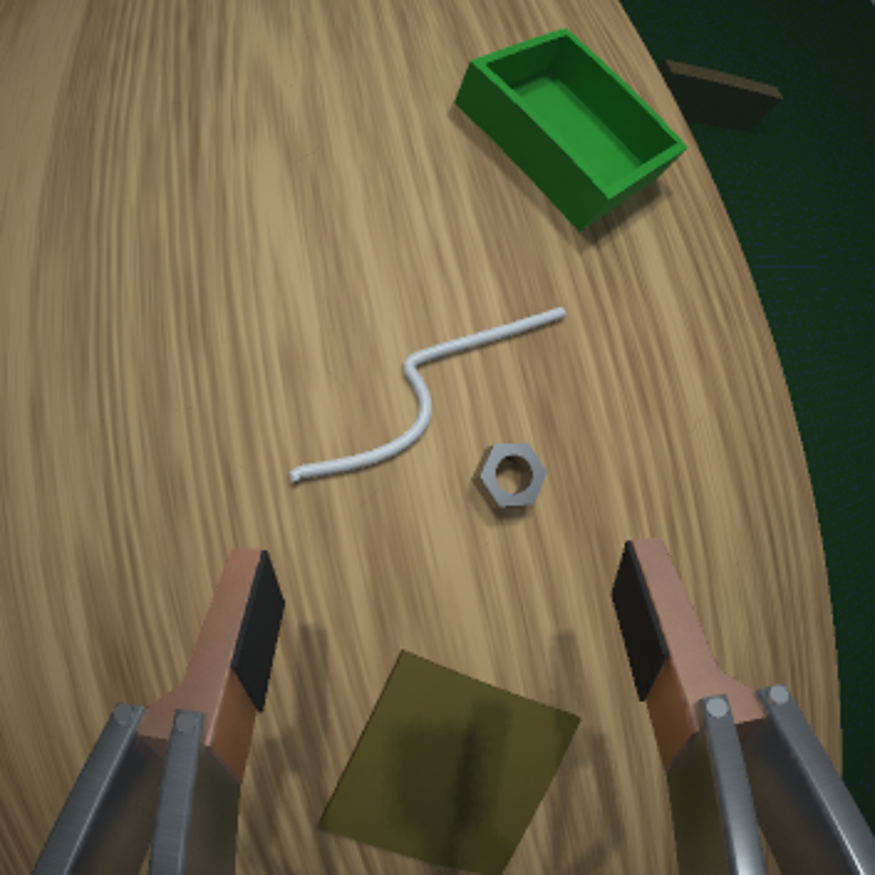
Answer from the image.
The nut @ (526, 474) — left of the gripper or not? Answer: no
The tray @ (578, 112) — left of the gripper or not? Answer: no
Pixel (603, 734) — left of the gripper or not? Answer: no
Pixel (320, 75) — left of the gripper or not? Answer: yes
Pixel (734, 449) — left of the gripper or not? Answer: no
